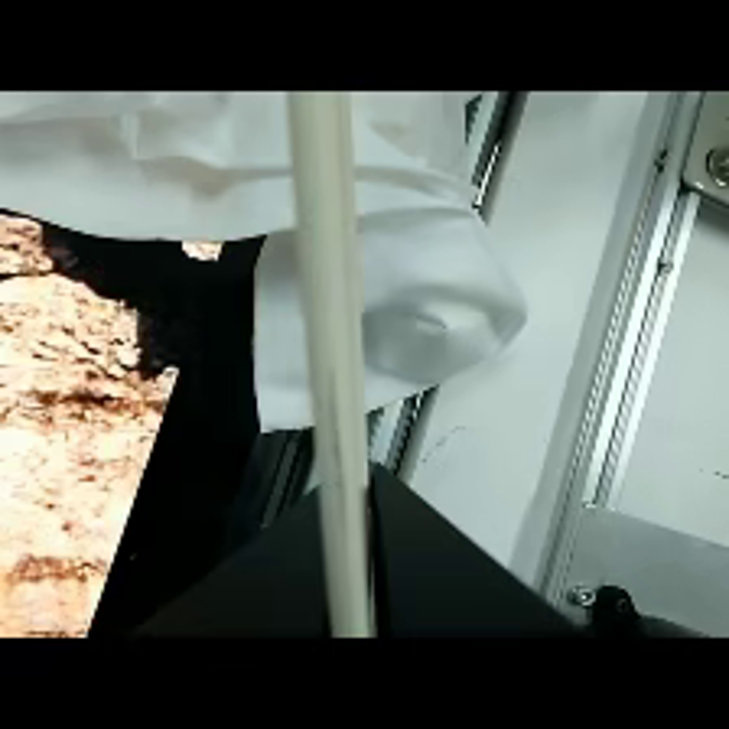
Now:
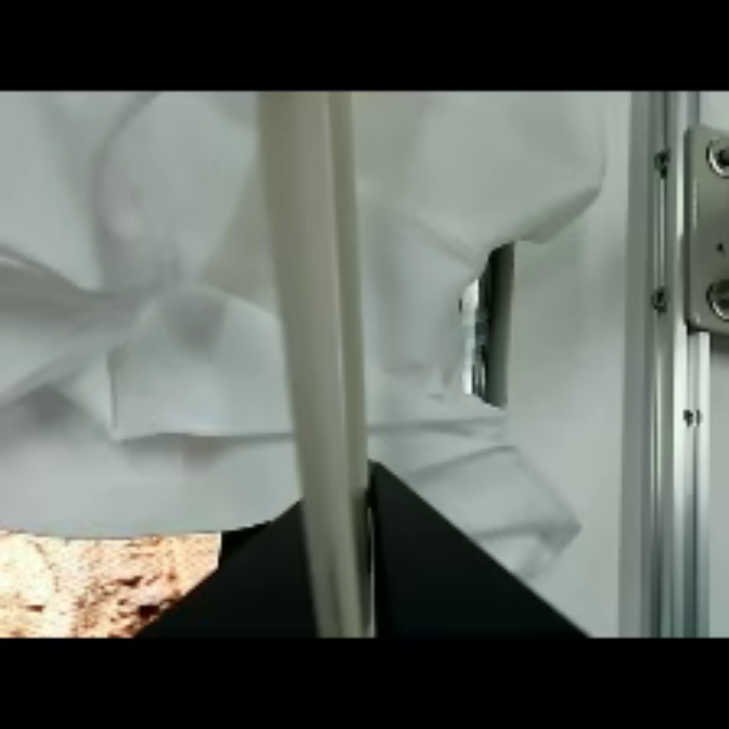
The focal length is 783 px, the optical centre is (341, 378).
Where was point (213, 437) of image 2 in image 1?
[219, 175]
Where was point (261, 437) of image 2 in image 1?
[259, 179]
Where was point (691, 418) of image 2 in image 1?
[663, 268]
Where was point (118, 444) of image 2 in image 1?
[137, 164]
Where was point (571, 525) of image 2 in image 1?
[516, 312]
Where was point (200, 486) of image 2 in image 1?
[201, 214]
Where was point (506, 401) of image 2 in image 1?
[491, 216]
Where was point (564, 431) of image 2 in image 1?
[540, 255]
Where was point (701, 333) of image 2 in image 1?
[691, 193]
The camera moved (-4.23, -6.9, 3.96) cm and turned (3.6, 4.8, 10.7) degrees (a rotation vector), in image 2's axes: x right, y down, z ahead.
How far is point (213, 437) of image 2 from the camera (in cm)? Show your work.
Same point in image 1: (219, 175)
Lens distortion: small
With the camera's turn undone = (219, 175) rotated by (-3.6, -4.8, -10.7) degrees = (122, 256)
Disparity in y = 256 - 437 = -181 px
Pixels from centre = 256 - 378 = -122 px
Depth = (focal length * move down - pixels from centre * move ahead) / disparity = (783 * (-6.9) - (-122) * 3.96) / (-181) = (-5402.7 - (-483.12)) / (-181) = -4919.58 / (-181) = 27.2 cm
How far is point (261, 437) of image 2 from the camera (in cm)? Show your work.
Same point in image 1: (259, 179)
Lens distortion: small
With the camera's turn undone = (259, 179) rotated by (-3.6, -4.8, -10.7) degrees = (163, 253)
Disparity in y = 253 - 437 = -184 px
Pixels from centre = 253 - 378 = -125 px
Depth = (focal length * move down - pixels from centre * move ahead) / disparity = (783 * (-6.9) - (-125) * 3.96) / (-184) = (-5402.7 - (-495)) / (-184) = -4907.7 / (-184) = 26.7 cm
